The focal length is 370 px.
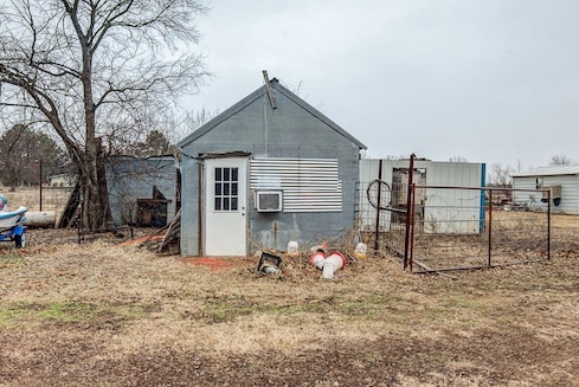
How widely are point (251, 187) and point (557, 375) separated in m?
5.75

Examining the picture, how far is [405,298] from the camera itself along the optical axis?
5111 mm

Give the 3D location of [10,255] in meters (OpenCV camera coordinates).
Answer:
(-5.77, 1.27, 7.68)

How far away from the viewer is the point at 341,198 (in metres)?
8.05

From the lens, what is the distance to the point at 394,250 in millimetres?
8350

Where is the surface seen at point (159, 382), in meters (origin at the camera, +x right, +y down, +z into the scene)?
(-0.98, 1.42, 2.79)

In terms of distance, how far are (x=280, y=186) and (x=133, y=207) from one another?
695 centimetres

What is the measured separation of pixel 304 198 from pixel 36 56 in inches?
325

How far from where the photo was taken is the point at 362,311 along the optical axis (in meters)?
4.53

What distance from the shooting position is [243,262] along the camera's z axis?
7150 millimetres

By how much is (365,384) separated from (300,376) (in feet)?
1.65

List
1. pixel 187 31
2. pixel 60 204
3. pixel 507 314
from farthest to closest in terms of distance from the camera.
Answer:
pixel 60 204 > pixel 187 31 > pixel 507 314

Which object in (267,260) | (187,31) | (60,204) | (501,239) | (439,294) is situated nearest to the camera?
(439,294)

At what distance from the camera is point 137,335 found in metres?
3.72

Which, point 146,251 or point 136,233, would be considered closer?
point 146,251

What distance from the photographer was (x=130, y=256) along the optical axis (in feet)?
25.6

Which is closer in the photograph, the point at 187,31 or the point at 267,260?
the point at 267,260

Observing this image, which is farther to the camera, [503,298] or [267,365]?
[503,298]

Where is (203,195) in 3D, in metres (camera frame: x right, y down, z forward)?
(-1.77, 0.05, 7.55)

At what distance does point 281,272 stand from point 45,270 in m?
4.14

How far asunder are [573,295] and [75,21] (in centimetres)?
1432

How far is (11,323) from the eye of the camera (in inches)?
159

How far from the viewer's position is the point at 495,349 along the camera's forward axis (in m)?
3.49
